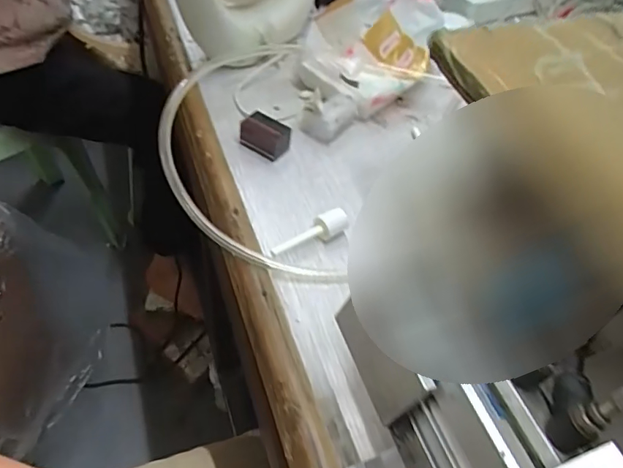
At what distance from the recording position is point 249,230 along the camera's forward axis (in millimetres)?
364

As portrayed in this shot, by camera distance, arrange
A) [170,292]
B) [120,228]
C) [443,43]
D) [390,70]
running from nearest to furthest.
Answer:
[443,43] → [390,70] → [170,292] → [120,228]

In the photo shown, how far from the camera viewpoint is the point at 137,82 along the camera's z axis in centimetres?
82.8

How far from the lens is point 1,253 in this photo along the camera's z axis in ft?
2.032

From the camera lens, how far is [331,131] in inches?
17.12

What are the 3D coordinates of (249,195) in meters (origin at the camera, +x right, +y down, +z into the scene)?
(-0.050, -0.031, 0.404)

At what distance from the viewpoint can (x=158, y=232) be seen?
1144 mm

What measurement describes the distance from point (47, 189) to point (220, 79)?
1066mm

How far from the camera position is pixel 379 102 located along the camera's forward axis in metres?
0.461

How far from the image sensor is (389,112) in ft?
1.595

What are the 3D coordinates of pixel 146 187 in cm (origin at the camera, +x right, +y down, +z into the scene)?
(-33.6, -9.5, 100.8)

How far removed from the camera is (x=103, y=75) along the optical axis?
0.808m

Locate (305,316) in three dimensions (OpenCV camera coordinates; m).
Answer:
(-0.004, 0.055, 0.329)

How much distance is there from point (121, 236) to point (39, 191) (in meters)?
0.335

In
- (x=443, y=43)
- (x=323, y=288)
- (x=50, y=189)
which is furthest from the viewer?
(x=50, y=189)

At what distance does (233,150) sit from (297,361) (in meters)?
0.207

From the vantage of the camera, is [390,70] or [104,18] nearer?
[390,70]

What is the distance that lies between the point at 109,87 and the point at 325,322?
66.0 centimetres

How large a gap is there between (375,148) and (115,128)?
0.567 m

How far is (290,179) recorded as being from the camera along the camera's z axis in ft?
1.356

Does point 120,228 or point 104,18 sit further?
point 120,228

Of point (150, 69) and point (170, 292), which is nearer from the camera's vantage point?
point (150, 69)

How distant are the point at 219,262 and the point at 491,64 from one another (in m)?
0.766
